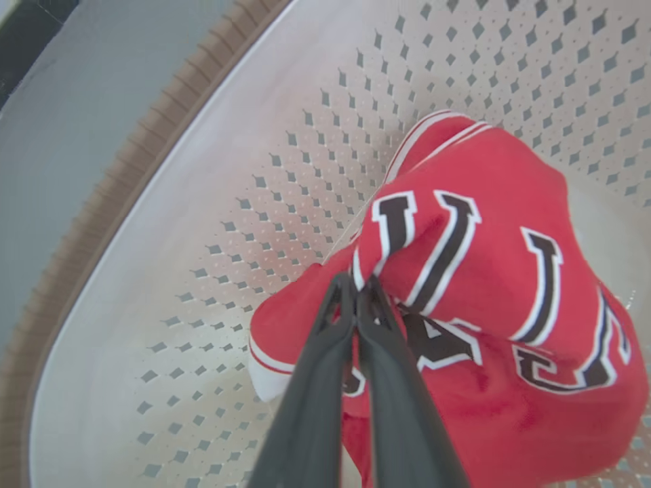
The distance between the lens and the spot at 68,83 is 46 centimeters.
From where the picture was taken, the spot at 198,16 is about 42 centimeters away.
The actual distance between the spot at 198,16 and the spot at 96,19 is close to 17 centimeters.
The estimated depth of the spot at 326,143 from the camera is 20 centimeters.
